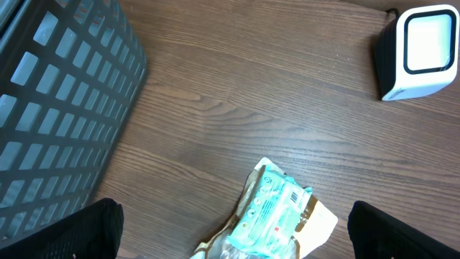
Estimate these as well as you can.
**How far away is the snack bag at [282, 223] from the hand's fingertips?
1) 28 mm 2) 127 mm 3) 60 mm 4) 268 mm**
4

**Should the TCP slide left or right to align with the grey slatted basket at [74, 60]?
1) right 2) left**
2

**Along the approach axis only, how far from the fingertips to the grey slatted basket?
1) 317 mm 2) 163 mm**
2

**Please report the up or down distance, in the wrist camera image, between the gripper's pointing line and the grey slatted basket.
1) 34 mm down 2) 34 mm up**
2

